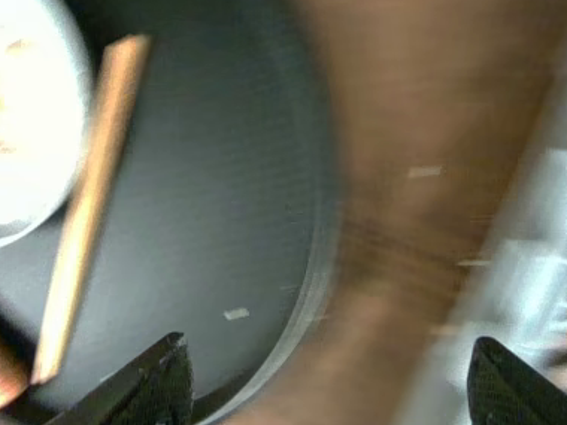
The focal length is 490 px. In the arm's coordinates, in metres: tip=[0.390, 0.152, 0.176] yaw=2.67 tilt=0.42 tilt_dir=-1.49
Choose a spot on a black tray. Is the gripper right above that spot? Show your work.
Black tray: at (218, 237)
Spot straight below the gripper: (398, 221)
Gap right in the picture ≈ -0.110 m
Gap up in the picture ≈ -0.015 m
Picture right, in the arm's axes = (cos(yaw), sin(yaw)) = (cos(2.67), sin(2.67)) = (-0.891, 0.454)
Picture up, in the arm's axes = (-sin(yaw), cos(yaw)) = (-0.454, -0.891)
Move = gap right × picture right + gap up × picture up = -0.110 × (-0.891, 0.454) + (-0.015) × (-0.454, -0.891) = (0.105, -0.037) m
New position = tip + move = (0.390, 0.152) + (0.105, -0.037) = (0.495, 0.115) m
Length of the move = √(0.105² + (-0.037)²) = 0.111 m
Lined up (within 0.02 m)? 0.111 ≥ 0.02, so no
